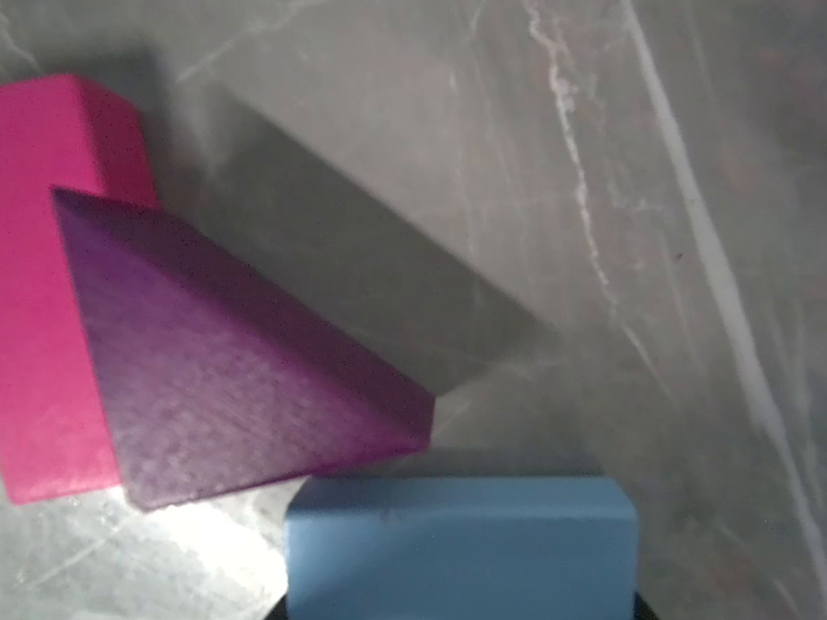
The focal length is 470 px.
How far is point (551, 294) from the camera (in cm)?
9.2
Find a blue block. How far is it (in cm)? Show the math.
Pixel: (449, 574)
Edges: (289, 576), (635, 572)
Span in the image = √((635 − 289)² + (576 − 572)²) = 346 px
Actual span ≈ 5.8 cm
Distance = focal length × actual span / span in the image = 470 × 5.8 / 346 = 7.9 cm
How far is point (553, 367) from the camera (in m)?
0.094
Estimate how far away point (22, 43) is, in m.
0.085
